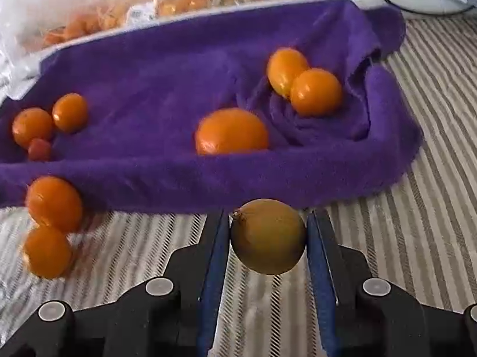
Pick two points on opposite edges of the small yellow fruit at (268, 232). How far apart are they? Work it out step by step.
Real size ≈ 2.6 cm
Endpoints: (265, 274), (271, 199)
Size in the image = sqrt((271 - 265)^2 + (274 - 199)^2) = 75 px
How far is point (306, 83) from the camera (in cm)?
22.9
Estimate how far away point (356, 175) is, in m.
0.176
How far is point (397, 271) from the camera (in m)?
0.154
